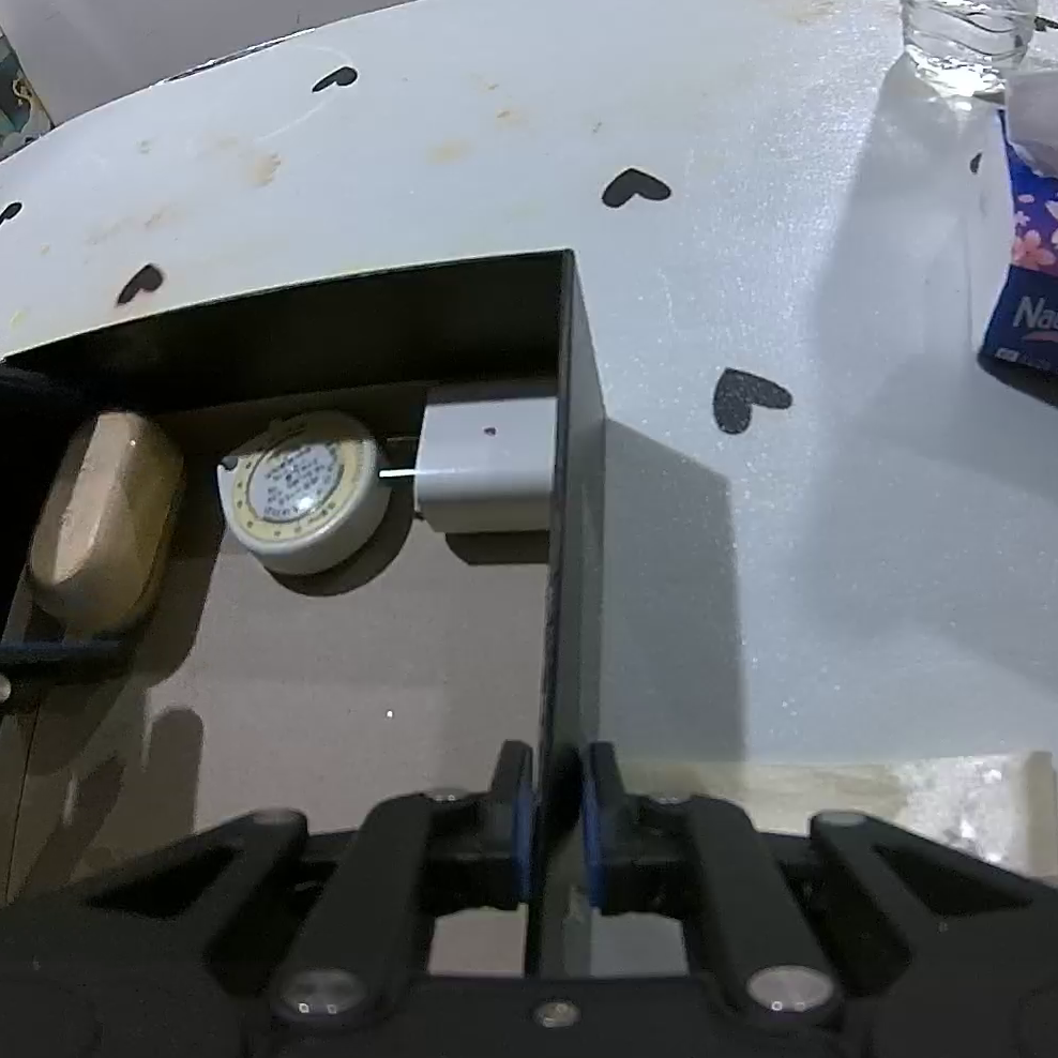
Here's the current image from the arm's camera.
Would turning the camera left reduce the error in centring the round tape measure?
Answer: yes
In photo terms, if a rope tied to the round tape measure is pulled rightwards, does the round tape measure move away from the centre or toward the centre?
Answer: toward the centre
